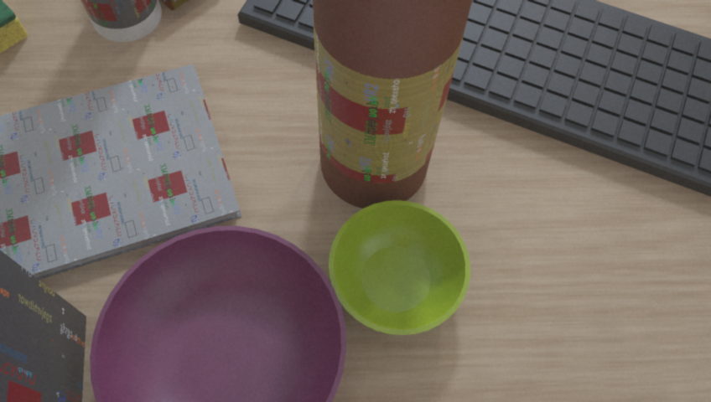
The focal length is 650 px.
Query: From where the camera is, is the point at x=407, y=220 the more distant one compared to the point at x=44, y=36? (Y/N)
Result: N
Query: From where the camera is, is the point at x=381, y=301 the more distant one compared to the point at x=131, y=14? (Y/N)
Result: N
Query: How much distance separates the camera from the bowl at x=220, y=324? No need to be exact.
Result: 41 centimeters
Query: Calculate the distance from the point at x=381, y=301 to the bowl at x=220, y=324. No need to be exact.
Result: 10 centimeters
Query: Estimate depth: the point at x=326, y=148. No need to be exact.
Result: 41 centimeters
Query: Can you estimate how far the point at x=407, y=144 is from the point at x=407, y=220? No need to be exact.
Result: 7 centimeters
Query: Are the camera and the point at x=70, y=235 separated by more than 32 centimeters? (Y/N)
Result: Y
